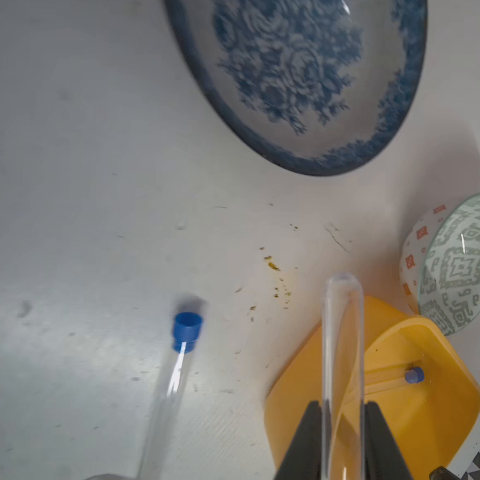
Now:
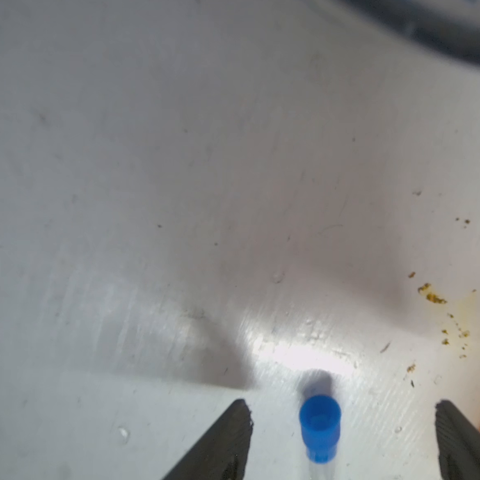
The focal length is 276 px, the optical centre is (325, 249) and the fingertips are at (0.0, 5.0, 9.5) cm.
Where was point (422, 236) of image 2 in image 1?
[271, 229]
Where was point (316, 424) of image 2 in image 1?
[185, 321]
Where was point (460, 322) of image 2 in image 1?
[286, 285]
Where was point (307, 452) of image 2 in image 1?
[173, 343]
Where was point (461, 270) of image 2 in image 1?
[290, 254]
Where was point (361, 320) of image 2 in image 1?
[226, 268]
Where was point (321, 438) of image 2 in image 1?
[186, 332]
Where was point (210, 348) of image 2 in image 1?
[129, 255]
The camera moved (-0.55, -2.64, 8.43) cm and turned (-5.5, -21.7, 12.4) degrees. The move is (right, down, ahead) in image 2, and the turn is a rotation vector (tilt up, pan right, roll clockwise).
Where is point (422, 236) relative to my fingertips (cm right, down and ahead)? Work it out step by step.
Same point in image 1: (271, 229)
Lens distortion: small
With the camera's turn undone = (271, 229) rotated by (5.5, 21.7, -12.4) degrees = (370, 203)
Shift in x = 370 − 422 = -52 px
Pixels from centre = 370 − 325 = 45 px
Depth = (focal length × move right − pixels from centre × move ahead) ÷ shift = (276 × (-0.55) − 45 × 8.43) ÷ (-52) = (-151.8 − 379.35) ÷ (-52) = -531.15 ÷ (-52) = 10.2 cm
Right of the camera = (x − centre x) × depth ÷ focal length = (422 − 325) × 10.2 ÷ 276 = 3.6 cm
Down from the camera = (y − centre y) × depth ÷ focal length = (236 − 249) × 10.2 ÷ 276 = -0.5 cm
From the fingertips = (right, down, depth) − fingertips = (3.6, -0.5, 10.2) − (0.0, 5.0, 9.5) = (3.6, -5.5, 0.7) cm
Between the fingers? no
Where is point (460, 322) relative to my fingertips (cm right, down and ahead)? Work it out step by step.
Same point in image 1: (286, 285)
Lens distortion: small
With the camera's turn undone = (286, 285) rotated by (5.5, 21.7, -12.4) degrees = (397, 255)
Shift in y = 255 − 322 = -67 px
Pixels from centre = 255 − 249 = 6 px
Depth = (focal length × move down − pixels from centre × move ahead) ÷ shift = (276 × (-2.64) − 6 × 8.43) ÷ (-67) = (-728.64 − 50.58) ÷ (-67) = -779.22 ÷ (-67) = 11.6 cm
Right of the camera ≈ 5.6 cm
Down from the camera ≈ 2.8 cm
From the fingertips = (right, down, depth) − fingertips = (5.6, 2.8, 11.6) − (0.0, 5.0, 9.5) = (5.6, -2.2, 2.1) cm
Between the fingers? no
